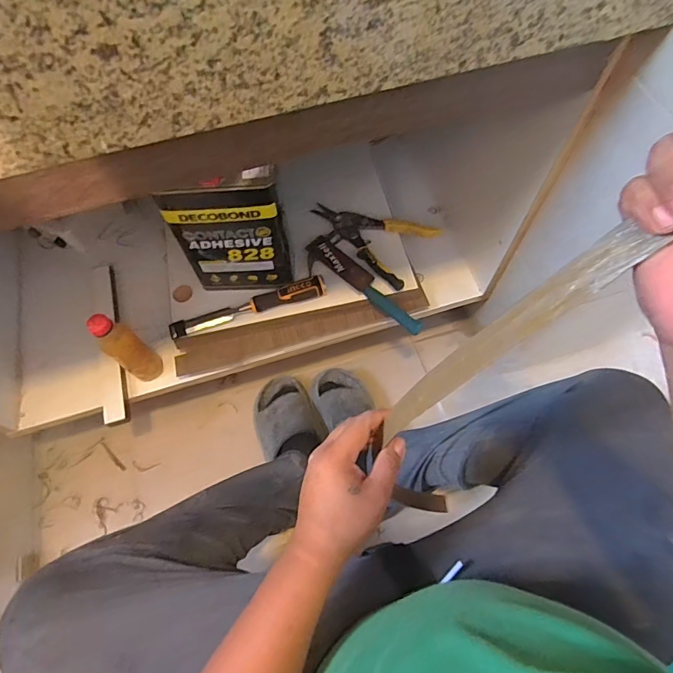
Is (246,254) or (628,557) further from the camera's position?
(246,254)

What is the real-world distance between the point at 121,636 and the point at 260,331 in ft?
1.545

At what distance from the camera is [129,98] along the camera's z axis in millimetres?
297

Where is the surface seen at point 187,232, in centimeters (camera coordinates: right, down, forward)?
(-21.9, -15.2, 64.8)

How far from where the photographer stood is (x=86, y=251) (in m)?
0.880

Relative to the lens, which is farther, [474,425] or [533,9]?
[474,425]

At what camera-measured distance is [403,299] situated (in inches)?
31.95

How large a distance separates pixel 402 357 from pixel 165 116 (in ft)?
2.418

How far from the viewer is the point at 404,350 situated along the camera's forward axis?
0.967 meters

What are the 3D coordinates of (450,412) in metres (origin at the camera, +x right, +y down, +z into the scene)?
(0.238, 0.158, 0.924)

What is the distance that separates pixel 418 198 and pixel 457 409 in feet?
1.513

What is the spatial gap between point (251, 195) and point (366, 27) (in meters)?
0.327

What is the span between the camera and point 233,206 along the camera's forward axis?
24.03 inches

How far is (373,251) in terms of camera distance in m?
0.819

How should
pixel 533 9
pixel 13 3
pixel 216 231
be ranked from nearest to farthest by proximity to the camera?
pixel 13 3, pixel 533 9, pixel 216 231

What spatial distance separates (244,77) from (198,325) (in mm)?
522

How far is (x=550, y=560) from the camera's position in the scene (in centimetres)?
44.4

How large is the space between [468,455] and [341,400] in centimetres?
26.6

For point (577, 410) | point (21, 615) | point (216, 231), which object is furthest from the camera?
point (216, 231)

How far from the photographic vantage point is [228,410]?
0.893 meters

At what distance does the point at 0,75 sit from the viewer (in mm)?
263

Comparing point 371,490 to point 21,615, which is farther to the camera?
point 21,615

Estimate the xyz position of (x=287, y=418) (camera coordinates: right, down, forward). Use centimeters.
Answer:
(-9.0, 14.8, 80.3)
